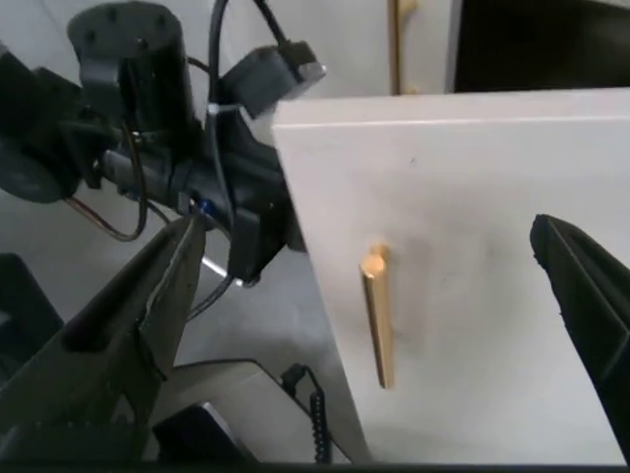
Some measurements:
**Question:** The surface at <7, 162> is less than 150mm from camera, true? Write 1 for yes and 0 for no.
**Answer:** 0

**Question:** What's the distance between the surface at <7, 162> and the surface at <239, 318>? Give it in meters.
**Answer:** ~0.70m

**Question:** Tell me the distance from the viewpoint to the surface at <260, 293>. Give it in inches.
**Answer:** ~39in

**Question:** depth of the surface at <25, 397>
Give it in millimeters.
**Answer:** ~72mm

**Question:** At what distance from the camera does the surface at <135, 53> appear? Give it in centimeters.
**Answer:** ~24cm

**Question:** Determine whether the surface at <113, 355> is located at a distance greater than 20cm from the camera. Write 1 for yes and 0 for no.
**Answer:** 0

